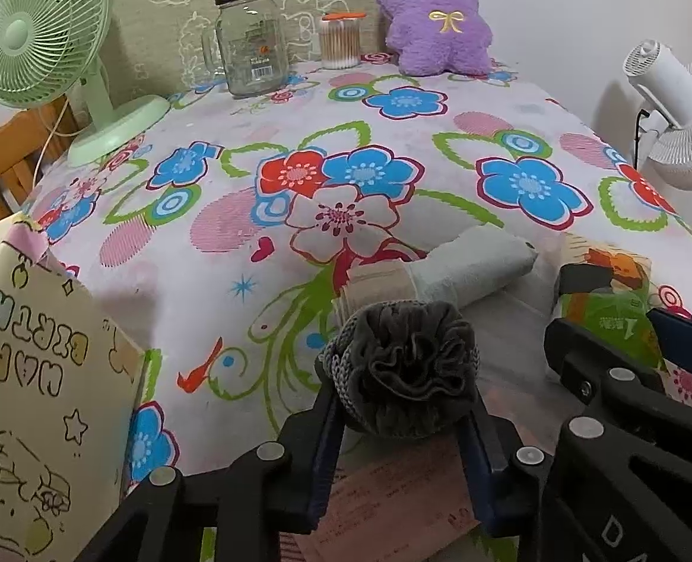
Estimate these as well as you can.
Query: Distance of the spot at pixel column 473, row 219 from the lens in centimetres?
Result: 20.2
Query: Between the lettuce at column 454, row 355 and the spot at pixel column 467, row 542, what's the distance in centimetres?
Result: lettuce not visible
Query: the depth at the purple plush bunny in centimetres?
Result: 34.5
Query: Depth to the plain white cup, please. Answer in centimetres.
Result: no plain white cup in view
